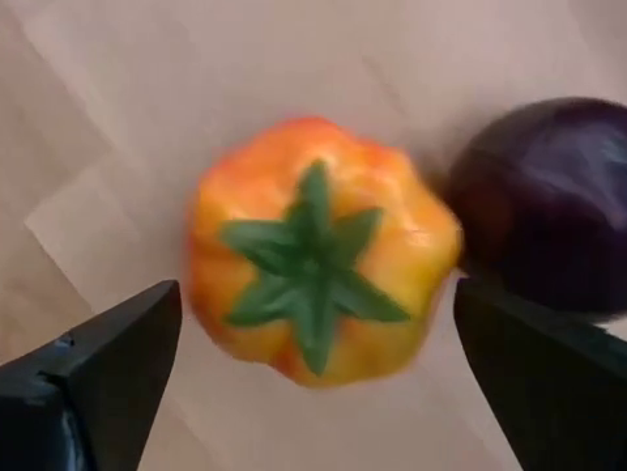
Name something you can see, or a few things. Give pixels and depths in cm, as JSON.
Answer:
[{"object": "purple ball", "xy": [581, 203], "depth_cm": 11.5}, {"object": "orange pepper", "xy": [312, 249], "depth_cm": 10.3}]

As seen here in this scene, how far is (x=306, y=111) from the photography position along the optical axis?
0.516 ft

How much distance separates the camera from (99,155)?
0.154 m

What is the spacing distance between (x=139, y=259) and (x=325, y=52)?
105mm

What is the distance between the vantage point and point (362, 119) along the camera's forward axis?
0.159 meters

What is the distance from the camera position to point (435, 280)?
109mm

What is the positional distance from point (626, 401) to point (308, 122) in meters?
0.088

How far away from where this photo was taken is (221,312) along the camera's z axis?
0.348 feet

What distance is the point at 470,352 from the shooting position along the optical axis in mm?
102

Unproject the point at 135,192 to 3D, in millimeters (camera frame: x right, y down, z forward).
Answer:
(-69, -16, 157)

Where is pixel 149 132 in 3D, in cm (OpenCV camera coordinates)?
(-6.2, -3.9, 15.4)

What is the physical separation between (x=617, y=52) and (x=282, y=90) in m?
0.121

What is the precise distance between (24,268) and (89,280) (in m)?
0.027

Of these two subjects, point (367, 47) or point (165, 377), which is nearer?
point (165, 377)

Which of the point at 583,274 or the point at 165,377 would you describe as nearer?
the point at 165,377

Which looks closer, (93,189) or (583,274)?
(583,274)

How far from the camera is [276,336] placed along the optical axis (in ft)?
0.351

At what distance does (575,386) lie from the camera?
0.238ft
